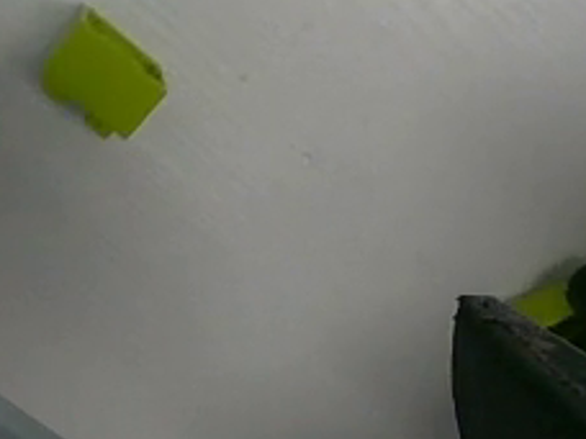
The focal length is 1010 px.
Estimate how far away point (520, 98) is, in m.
0.333
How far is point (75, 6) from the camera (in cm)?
30.8
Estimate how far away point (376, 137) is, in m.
0.332
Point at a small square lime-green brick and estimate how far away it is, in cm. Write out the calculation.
Pixel: (101, 70)
Edges: (59, 41), (148, 115)
Size in pixels = sqrt((148 - 59)^2 + (115 - 41)^2) = 116 px
Real size ≈ 3.2 cm
Distance = focal length * real size / size in pixels = 1010 * 3.2 / 116 = 27.9 cm
